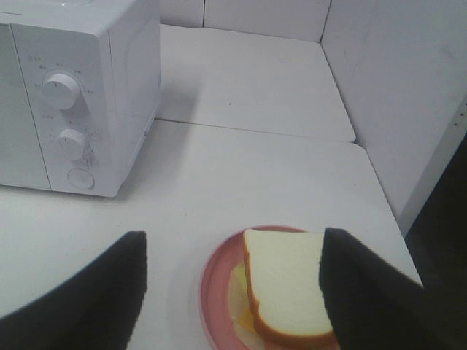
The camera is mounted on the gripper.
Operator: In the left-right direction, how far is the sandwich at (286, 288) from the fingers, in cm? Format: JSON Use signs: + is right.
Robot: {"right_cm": 6.0}
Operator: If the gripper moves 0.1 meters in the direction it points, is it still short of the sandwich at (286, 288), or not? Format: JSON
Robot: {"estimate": true}
